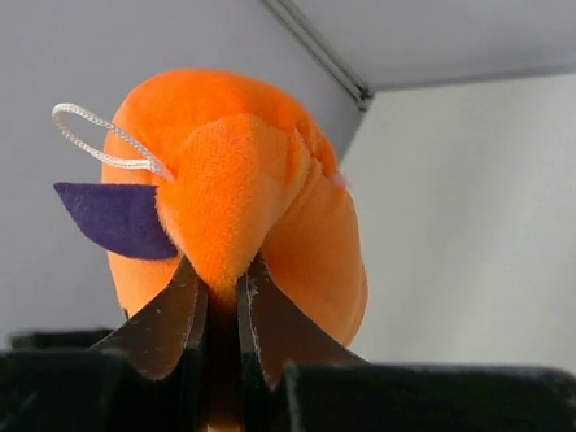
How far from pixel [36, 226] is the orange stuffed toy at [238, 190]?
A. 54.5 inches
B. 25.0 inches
B
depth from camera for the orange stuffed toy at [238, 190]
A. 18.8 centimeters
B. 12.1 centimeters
B
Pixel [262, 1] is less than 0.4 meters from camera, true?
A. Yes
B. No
B
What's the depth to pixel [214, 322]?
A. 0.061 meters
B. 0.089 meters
B
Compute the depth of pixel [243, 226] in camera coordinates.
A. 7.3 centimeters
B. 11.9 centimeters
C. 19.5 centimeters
B
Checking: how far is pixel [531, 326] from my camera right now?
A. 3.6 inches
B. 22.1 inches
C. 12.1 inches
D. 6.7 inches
B
